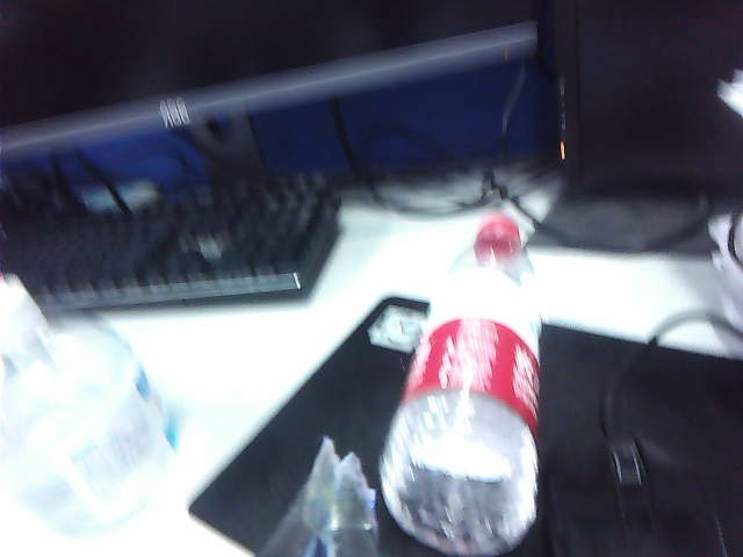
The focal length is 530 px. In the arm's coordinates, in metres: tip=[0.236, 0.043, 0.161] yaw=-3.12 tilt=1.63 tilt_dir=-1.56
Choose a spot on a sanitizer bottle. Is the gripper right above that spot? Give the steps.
Sanitizer bottle: pixel (76, 431)
Spot straight below the gripper: below the image
Offset right in the image: about -0.158 m
Offset up in the image: about 0.120 m
Image right, in the arm's axes = (cos(yaw), sin(yaw)) = (cos(-3.12), sin(-3.12)) = (-1.000, -0.022)
Image up, in the arm's axes = (-sin(yaw), cos(yaw)) = (0.022, -1.000)
Move = offset right * image right + offset up * image up = -0.158 * (-1.000, -0.022) + 0.120 * (0.022, -1.000) = (0.161, -0.117) m
Target = tip + move = (0.236, 0.043) + (0.161, -0.117) = (0.397, -0.074) m
Distance to move = sqrt(0.161^2 + (-0.117)^2) = 0.199 m
Lined up (within 0.02 m)? 0.199 >= 0.02, so no
